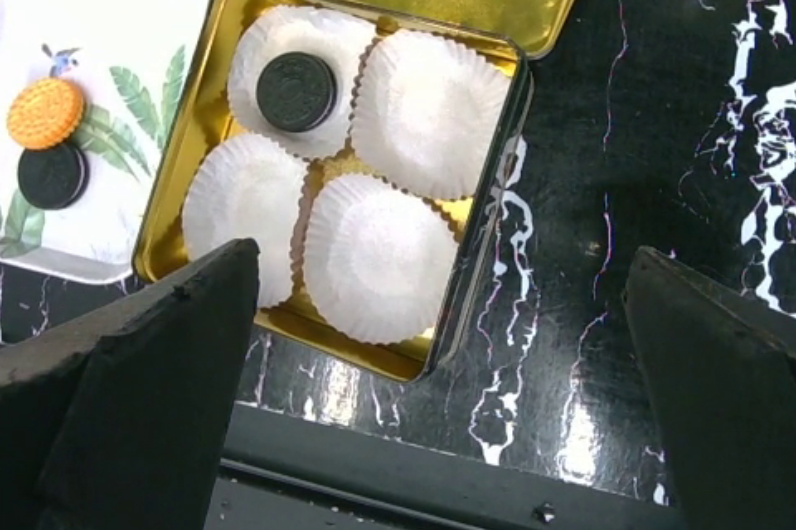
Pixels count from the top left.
The orange cookie at pixel (47, 110) sits 34.8 centimeters from the gripper's fingertips.
The black cookie at pixel (297, 81) sits 24.0 centimeters from the gripper's fingertips.
